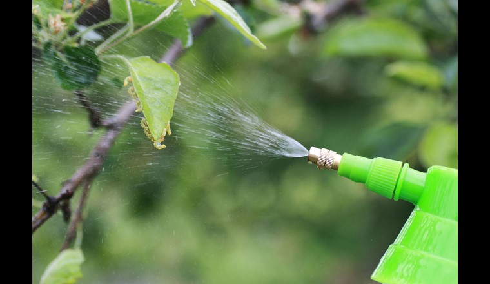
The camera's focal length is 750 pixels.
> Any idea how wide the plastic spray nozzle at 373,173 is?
0.8 inches
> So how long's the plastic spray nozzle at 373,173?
2.8 inches
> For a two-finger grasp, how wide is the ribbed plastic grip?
0.8 inches
